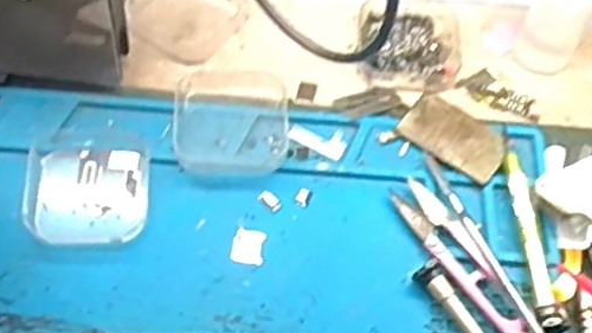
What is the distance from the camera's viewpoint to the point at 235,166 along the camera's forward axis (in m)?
0.418

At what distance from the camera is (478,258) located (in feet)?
1.282

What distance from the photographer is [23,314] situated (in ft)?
1.196

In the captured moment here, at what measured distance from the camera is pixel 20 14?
0.402 metres

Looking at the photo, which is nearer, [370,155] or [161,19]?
[370,155]

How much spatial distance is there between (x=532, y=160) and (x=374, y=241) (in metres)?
0.108

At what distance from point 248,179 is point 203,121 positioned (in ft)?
0.148

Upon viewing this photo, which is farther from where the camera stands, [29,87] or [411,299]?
[29,87]

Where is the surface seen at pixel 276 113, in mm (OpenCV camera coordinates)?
(-11, -30, 433)

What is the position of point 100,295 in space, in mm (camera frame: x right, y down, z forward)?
(-98, 64, 372)

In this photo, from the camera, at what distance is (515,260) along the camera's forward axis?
39.7 centimetres

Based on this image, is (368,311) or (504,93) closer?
(368,311)

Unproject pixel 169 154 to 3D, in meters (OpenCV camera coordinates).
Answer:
(-0.069, -0.006, 0.414)

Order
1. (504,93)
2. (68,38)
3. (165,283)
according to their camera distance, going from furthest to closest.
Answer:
(504,93) → (68,38) → (165,283)

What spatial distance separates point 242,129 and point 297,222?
6.4 cm

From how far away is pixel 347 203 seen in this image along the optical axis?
0.411 metres

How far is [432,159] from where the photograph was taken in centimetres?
42.9

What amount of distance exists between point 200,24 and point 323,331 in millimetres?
213

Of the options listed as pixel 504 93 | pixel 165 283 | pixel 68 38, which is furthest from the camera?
pixel 504 93

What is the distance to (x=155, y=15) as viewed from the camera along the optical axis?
0.485m

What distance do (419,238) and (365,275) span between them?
0.118 ft

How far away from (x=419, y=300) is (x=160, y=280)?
13.2 cm

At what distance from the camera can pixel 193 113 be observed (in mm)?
433
